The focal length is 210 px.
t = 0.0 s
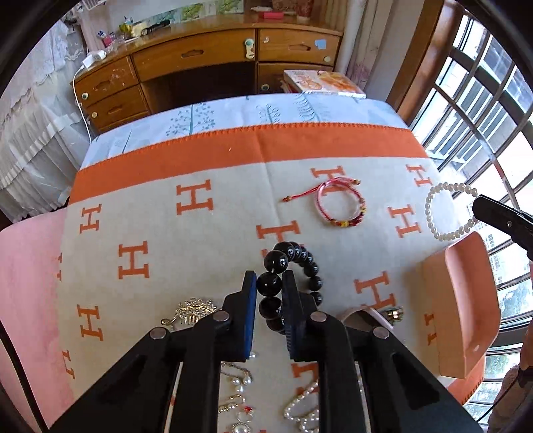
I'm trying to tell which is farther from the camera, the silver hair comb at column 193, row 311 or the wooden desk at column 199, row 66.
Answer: The wooden desk
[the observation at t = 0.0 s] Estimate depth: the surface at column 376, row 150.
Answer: ~278 mm
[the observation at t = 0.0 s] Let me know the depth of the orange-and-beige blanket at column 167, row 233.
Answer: ~216 mm
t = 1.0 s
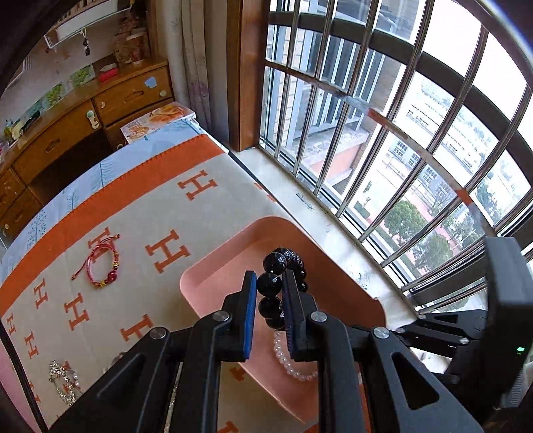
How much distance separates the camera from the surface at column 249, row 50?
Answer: ~490 mm
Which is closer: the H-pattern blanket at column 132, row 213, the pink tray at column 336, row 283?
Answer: The pink tray
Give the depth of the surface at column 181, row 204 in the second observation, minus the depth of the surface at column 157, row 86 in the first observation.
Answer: -392 mm
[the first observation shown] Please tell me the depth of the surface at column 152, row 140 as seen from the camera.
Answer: ~278 mm
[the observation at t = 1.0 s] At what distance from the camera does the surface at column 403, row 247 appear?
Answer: ~488 mm
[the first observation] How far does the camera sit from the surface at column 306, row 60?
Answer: ~625 mm
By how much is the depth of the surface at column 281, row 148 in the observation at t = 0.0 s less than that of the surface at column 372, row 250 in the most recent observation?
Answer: 346 mm
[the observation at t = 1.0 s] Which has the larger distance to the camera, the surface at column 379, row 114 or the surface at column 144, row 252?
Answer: The surface at column 379, row 114
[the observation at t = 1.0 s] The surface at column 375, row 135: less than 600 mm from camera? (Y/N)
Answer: Y
